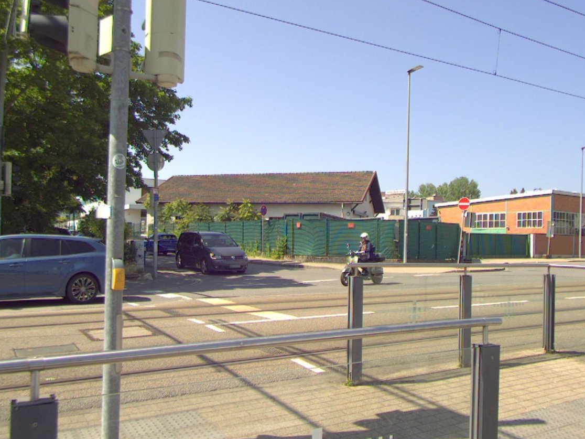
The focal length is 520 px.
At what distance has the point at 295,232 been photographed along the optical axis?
27386mm

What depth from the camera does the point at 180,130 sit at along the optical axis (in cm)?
2443

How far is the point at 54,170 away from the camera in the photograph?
1957 cm

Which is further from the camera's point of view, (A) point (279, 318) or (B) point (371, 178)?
(B) point (371, 178)

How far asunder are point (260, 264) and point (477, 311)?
14689 millimetres

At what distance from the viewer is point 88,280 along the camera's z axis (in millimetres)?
10694

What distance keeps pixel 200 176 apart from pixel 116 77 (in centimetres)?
5091

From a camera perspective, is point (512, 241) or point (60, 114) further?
point (512, 241)

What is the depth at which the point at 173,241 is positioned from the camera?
32.1 metres

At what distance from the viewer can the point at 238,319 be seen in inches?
299

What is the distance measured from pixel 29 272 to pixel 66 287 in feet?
2.55

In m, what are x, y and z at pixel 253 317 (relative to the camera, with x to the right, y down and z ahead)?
(-0.61, 1.45, 7.95)

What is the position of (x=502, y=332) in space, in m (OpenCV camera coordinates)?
(2.95, 1.53, 7.47)

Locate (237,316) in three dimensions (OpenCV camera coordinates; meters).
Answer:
(-0.84, 1.41, 7.74)

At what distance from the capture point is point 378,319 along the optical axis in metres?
8.22

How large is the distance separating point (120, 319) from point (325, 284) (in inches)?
330

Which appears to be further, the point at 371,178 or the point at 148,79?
the point at 371,178

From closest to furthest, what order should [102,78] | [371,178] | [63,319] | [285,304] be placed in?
[102,78], [63,319], [285,304], [371,178]

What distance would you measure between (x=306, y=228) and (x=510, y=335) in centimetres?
1993

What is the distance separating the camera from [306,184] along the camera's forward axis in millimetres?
46814

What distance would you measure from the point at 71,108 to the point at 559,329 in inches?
562

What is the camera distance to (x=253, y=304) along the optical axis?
9.50 metres

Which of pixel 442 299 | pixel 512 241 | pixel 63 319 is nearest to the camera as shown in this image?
pixel 63 319
